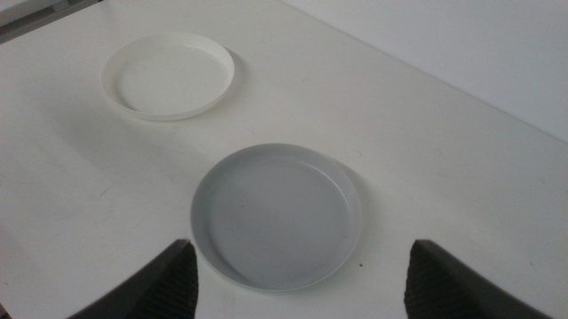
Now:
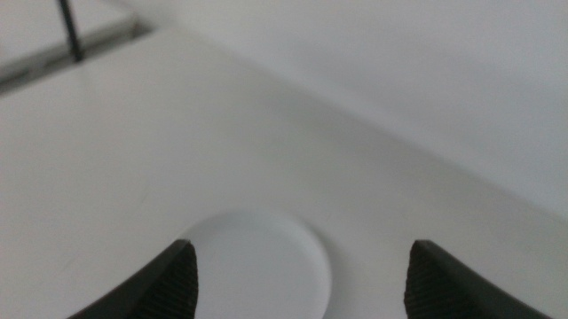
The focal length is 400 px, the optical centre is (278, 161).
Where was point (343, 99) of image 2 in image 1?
[379, 33]
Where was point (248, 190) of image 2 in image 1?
[277, 126]
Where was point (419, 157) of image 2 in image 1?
[458, 94]
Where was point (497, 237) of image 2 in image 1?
[537, 178]
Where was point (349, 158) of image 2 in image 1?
[383, 94]
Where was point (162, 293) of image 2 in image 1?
on the gripper
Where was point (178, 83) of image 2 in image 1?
[205, 16]
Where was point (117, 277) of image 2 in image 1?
[150, 207]
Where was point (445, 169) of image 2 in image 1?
[486, 107]
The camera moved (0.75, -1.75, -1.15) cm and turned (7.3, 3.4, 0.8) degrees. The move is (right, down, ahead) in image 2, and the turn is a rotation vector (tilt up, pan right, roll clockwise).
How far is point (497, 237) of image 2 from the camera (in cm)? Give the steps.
Match in image 1: (537, 178)
Lens distortion: small
Without the rotation = (537, 178) rotated by (-7.3, -3.4, -0.8) degrees = (508, 225)
Disparity in y = 225 - 237 = -12 px
Pixels from centre = 225 - 161 = 64 px
Depth = (focal length · move down - pixels from centre · move ahead) / disparity = (400 · (-1.75) - 64 · (-1.15)) / (-12) = (-700 - (-73.6)) / (-12) = -626.4 / (-12) = 52.2 cm
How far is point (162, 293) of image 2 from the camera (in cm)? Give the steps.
Match in image 1: it moves with the camera, so can't triangulate
Estimated depth ≈ 8.8 cm
